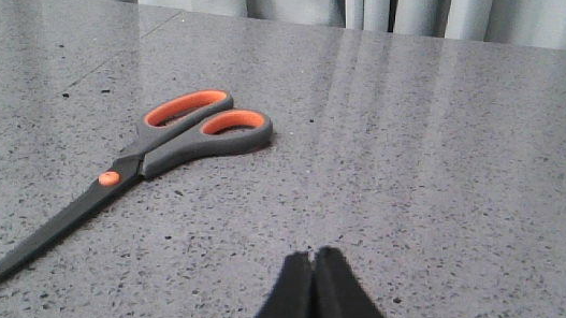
The lateral correction needed for the scissors handle at (207, 138) is to the left.
The gripper's remaining advance to be level with the scissors handle at (207, 138) is 20 cm.
